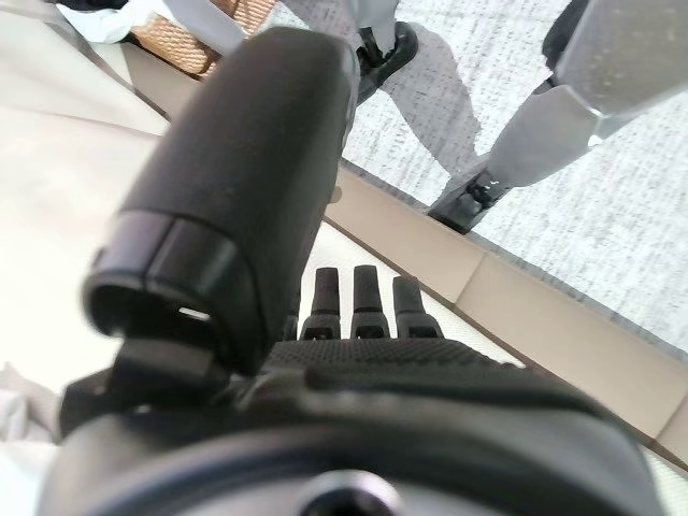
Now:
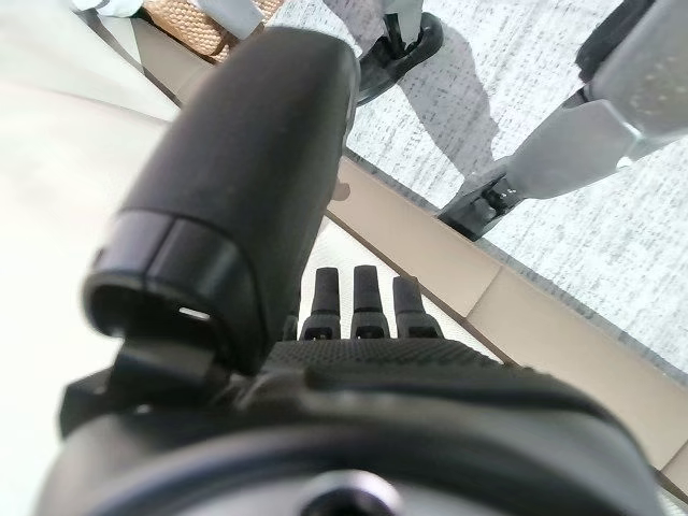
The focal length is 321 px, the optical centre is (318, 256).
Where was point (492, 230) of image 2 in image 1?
[480, 223]
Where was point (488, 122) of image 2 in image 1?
[467, 119]
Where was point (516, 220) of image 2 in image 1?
[502, 212]
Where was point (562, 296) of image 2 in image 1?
[552, 281]
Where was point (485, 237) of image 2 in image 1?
[473, 229]
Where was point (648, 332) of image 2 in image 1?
[639, 311]
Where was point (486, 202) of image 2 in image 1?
[471, 197]
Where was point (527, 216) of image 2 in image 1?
[511, 207]
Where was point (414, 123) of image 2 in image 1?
[397, 125]
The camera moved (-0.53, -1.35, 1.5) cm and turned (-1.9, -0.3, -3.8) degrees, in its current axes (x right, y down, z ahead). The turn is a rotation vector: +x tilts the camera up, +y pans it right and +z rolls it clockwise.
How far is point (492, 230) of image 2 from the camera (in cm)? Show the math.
Match in image 1: (480, 223)
Lens distortion: small
Corrected for the turn = (480, 223) rotated by (1.9, 0.3, 3.8) degrees = (485, 223)
Disparity in x = 485 - 492 = -7 px, too small to triangulate
Estimated depth ~ 53.5 cm
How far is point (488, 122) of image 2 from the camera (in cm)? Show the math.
Match in image 1: (467, 119)
Lens distortion: small
Corrected for the turn = (467, 119) rotated by (1.9, 0.3, 3.8) degrees = (480, 116)
Disparity in x = 480 - 488 = -8 px, too small to triangulate
Estimated depth ~ 53.0 cm
